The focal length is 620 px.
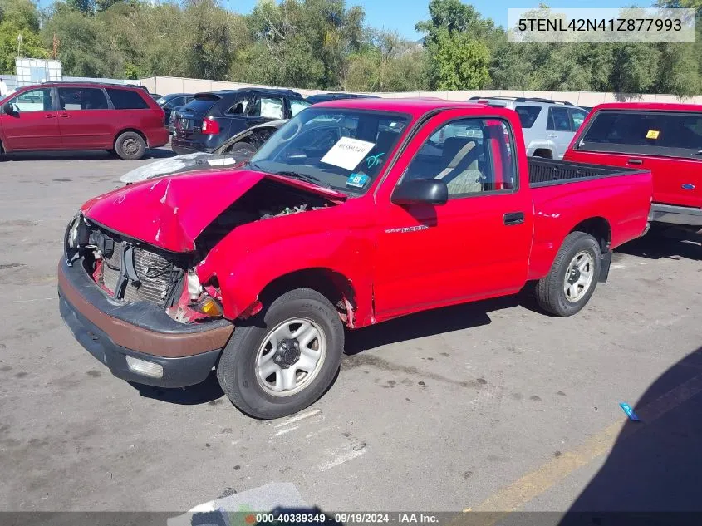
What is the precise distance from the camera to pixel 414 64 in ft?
172

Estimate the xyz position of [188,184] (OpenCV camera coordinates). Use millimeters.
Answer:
(-986, -473, 3783)

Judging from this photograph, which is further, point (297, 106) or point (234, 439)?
point (297, 106)

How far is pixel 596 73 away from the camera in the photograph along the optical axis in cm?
4294

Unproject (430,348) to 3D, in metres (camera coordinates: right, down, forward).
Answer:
(0.65, 0.69, 5.06)

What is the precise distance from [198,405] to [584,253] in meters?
3.74

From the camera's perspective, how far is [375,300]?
13.5 feet

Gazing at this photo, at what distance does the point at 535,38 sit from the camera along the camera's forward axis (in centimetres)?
4506

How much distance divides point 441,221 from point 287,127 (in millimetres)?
1693

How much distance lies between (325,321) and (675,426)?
2379 millimetres

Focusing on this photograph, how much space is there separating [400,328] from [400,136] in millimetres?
1834

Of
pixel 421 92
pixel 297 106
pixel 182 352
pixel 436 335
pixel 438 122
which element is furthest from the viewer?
pixel 421 92

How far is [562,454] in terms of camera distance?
3.71m

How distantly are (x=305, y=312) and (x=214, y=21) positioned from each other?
46809 millimetres

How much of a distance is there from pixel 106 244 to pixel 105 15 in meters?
66.0

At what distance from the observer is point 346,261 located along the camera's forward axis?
12.7 ft

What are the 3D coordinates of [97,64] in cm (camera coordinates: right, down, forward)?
(-2133, -1671, 5259)

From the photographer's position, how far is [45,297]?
574 centimetres

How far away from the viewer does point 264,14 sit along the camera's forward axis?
1834 inches

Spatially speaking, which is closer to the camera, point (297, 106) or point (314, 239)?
point (314, 239)

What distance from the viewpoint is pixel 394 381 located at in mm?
4469

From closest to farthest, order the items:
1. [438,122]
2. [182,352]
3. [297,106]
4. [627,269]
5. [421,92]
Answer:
[182,352] → [438,122] → [627,269] → [297,106] → [421,92]

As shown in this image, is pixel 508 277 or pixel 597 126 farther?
pixel 597 126
